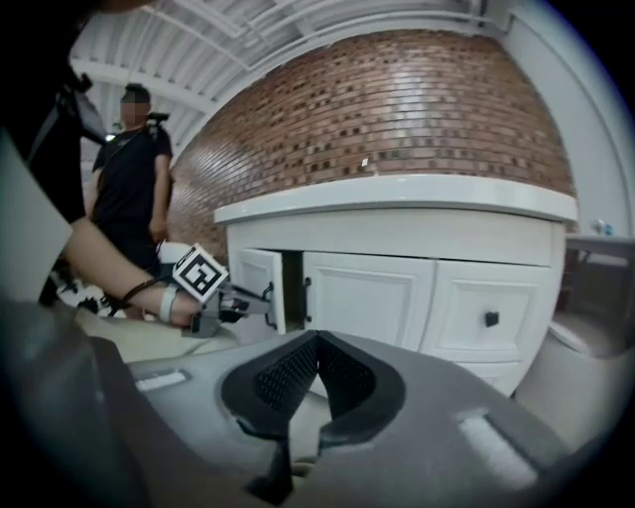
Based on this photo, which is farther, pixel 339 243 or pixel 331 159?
pixel 331 159

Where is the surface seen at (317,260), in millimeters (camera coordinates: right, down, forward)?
(-3, 15, 350)

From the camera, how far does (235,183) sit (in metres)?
1.155

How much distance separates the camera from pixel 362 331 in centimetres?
31.9

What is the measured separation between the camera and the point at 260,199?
1.162 feet

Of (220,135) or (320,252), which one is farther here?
(220,135)

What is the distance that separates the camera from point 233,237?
494 mm

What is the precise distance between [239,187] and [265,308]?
1228 mm

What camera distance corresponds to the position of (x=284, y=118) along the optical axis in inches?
34.73

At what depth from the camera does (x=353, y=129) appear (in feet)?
2.298

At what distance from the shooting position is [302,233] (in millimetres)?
358

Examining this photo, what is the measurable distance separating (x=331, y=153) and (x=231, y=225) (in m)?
0.681

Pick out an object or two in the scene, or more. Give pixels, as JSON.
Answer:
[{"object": "open door", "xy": [255, 287]}]

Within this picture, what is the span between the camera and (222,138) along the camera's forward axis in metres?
1.225

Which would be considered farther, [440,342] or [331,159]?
[331,159]

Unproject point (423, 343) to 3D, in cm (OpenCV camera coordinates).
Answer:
(22.1, 19.1, 25.3)

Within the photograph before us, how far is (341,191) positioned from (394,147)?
66.4 cm

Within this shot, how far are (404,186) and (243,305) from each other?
0.355 metres
